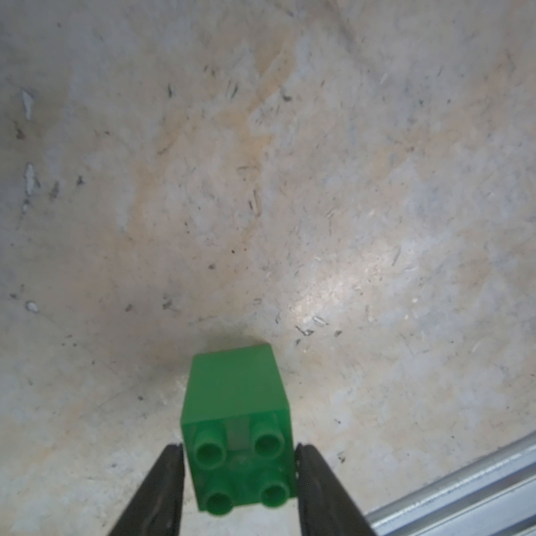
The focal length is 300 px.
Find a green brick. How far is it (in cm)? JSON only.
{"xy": [237, 429], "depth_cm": 8.2}
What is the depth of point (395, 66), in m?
0.094
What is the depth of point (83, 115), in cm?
9.4
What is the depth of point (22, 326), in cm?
11.0
